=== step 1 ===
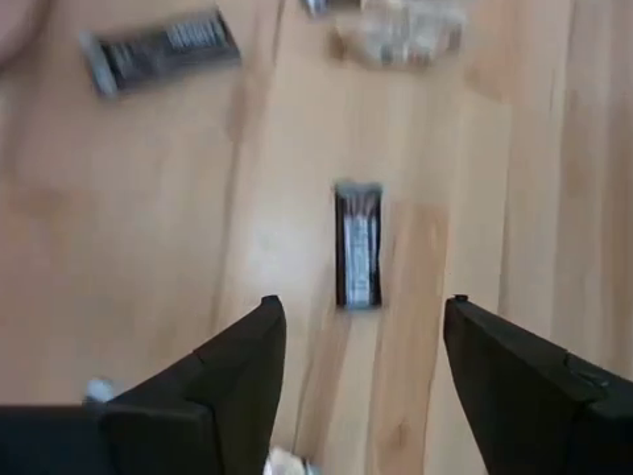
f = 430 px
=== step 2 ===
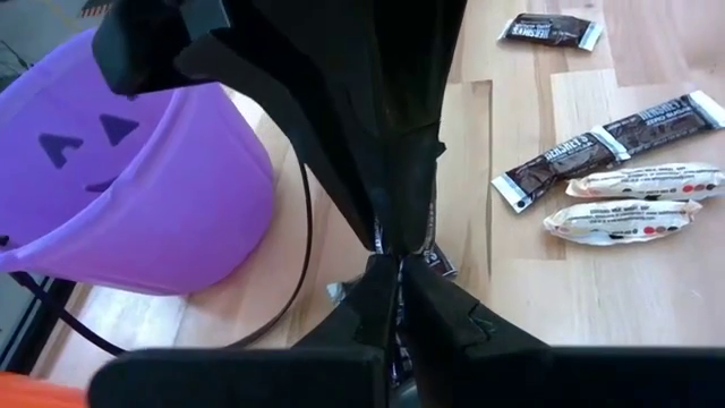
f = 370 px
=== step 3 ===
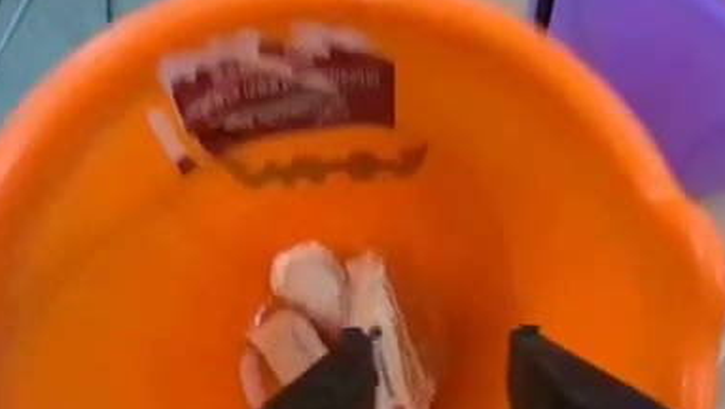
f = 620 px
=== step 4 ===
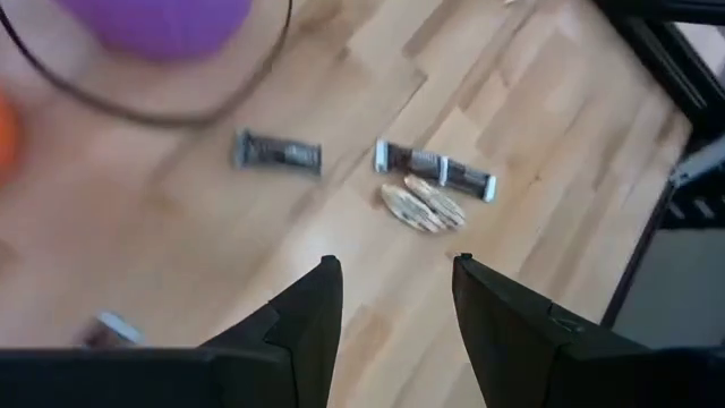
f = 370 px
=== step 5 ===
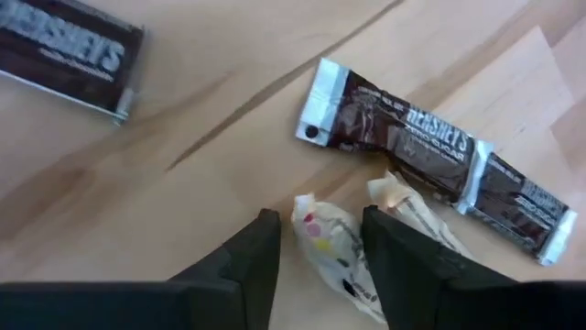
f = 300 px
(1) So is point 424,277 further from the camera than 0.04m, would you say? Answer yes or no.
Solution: Yes.
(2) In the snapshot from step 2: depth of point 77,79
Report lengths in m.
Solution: About 0.271m.
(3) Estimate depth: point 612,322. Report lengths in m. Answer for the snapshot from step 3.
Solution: About 0.148m.
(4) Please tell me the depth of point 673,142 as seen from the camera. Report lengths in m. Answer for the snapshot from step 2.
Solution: About 0.233m.
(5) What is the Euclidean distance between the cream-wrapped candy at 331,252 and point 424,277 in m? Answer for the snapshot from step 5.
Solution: About 0.041m.
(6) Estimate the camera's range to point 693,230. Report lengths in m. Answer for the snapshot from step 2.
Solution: About 0.208m.
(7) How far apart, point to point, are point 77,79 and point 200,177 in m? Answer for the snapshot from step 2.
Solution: About 0.161m.
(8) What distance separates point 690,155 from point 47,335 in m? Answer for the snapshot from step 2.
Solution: About 0.507m.
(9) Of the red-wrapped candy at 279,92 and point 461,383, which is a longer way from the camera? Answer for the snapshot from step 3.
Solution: Point 461,383.
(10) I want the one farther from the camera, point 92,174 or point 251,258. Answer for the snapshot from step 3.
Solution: Point 251,258.
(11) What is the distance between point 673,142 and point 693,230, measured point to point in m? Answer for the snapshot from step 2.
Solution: About 0.062m.
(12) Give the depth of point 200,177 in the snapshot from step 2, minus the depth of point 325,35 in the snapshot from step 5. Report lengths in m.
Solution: 0.092m.
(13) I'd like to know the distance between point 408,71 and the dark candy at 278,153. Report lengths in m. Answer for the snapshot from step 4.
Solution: About 0.172m.
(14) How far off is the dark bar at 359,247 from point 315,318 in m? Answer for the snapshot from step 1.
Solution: About 0.051m.
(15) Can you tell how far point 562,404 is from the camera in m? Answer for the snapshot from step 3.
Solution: About 0.077m.
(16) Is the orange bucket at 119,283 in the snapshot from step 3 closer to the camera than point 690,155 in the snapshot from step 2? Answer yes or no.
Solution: Yes.
